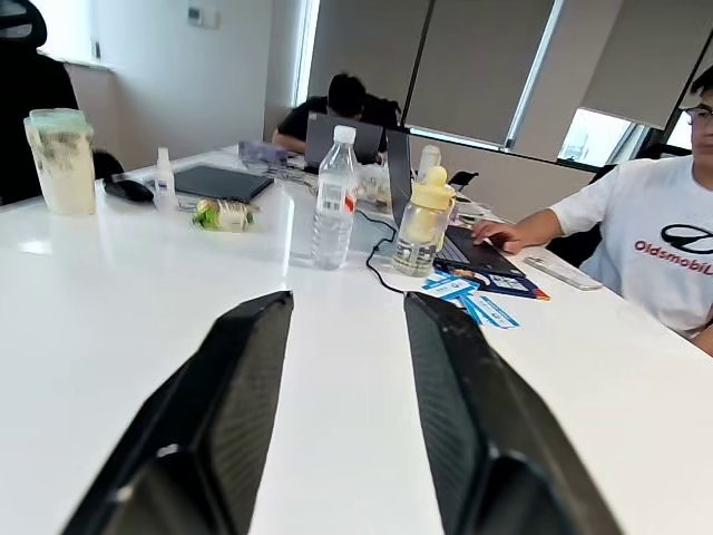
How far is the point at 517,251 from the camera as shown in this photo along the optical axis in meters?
0.95

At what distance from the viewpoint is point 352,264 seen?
0.66m

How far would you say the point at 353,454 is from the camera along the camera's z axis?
28.4 cm

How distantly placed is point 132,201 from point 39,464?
64.3 cm

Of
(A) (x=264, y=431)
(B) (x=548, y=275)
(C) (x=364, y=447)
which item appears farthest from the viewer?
(B) (x=548, y=275)

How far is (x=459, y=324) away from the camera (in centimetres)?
7.3

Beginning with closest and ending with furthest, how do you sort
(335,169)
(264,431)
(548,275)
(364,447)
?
(264,431) < (364,447) < (335,169) < (548,275)

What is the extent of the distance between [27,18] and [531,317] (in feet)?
5.58

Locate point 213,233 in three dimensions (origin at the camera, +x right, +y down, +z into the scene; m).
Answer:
(-0.286, -0.104, 0.660)

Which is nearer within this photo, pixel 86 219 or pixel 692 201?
pixel 86 219

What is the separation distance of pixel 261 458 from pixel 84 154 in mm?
729

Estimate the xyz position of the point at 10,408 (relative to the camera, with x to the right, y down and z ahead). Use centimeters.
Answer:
(-27.3, 9.5, 25.8)

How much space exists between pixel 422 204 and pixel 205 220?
425 millimetres

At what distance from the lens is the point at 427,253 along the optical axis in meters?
0.66

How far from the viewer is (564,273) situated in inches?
33.81

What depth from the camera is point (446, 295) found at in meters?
0.61

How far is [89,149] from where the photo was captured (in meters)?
0.59

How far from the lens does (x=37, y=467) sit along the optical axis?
0.23 metres

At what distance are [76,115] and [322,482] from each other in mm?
704

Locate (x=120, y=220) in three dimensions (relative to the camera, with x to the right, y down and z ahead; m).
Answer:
(-0.445, -0.124, 0.630)

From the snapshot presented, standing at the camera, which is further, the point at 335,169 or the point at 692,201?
the point at 692,201

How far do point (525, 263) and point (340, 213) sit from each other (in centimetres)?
56.6

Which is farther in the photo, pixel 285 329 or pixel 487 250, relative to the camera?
pixel 487 250
